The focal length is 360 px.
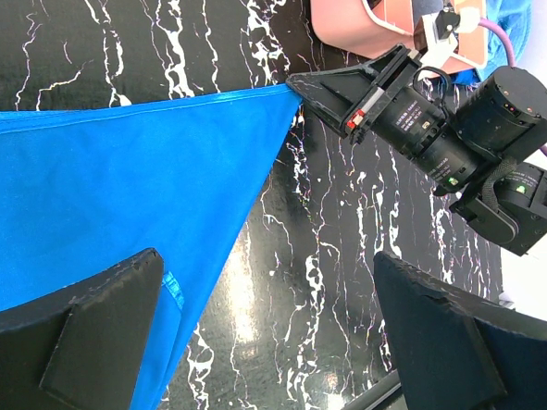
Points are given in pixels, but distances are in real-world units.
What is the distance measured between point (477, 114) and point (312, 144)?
17.8 centimetres

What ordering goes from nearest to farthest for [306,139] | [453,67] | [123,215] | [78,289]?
[78,289] < [123,215] < [306,139] < [453,67]

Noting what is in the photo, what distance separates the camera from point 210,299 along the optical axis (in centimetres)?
33.8

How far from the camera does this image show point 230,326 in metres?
0.35

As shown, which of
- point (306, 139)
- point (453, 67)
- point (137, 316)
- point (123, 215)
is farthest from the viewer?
point (453, 67)

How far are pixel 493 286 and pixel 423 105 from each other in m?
0.58

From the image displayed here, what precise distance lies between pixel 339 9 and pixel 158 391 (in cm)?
41.2

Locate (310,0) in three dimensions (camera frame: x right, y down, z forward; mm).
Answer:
(44, -244, 431)

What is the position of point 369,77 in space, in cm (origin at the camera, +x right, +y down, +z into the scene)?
(9.7, -12.9, 36.6)

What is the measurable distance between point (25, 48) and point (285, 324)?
33.6 cm

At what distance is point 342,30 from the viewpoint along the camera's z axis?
405 millimetres

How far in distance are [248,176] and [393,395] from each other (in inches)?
15.74

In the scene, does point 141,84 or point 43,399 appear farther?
point 141,84

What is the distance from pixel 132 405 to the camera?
281 millimetres

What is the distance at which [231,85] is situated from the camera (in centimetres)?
35.9

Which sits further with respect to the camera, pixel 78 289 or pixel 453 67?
pixel 453 67

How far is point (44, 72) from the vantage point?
259 mm

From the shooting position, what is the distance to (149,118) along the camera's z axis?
1.002 ft

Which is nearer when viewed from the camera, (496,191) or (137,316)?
(137,316)

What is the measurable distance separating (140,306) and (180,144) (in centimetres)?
22.2

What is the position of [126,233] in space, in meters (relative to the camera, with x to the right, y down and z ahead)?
(-0.119, 0.023, 0.290)

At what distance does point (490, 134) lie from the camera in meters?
0.30

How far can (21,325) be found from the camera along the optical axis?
6.8cm
